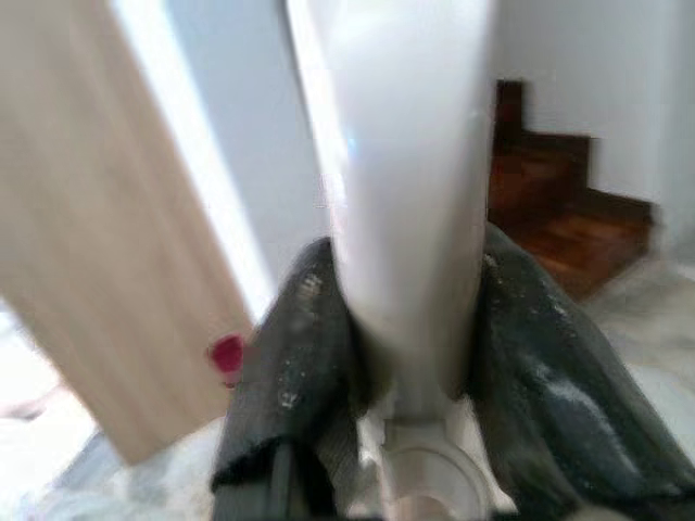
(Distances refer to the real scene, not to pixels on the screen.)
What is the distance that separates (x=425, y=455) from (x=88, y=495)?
1.420m

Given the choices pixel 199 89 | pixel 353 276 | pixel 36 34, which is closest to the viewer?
pixel 353 276

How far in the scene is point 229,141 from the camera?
577mm

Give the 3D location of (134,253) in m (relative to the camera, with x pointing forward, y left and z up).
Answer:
(0.972, 0.473, 0.003)

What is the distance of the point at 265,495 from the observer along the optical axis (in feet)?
0.295

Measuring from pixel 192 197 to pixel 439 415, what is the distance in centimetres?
98.4

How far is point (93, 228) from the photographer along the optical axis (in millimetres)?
923

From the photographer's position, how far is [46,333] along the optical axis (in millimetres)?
955

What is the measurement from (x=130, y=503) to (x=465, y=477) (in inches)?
51.42

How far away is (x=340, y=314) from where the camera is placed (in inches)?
2.55

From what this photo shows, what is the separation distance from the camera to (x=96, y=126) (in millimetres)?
874

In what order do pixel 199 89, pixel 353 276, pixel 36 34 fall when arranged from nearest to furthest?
pixel 353 276, pixel 199 89, pixel 36 34

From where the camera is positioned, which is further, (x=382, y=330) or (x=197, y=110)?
(x=197, y=110)

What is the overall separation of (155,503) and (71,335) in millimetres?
463

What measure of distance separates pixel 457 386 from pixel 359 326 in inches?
0.76

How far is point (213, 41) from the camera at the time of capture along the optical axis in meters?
0.528

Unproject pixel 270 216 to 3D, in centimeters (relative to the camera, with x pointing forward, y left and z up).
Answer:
(63.8, 11.1, 5.6)

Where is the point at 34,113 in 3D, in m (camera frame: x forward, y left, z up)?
(0.838, 0.598, 0.270)

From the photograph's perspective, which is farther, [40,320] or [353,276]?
[40,320]

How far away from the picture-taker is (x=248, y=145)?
0.590 meters

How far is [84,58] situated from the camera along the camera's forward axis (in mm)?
844

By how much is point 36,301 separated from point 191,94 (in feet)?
2.207

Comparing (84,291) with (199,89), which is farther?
(84,291)
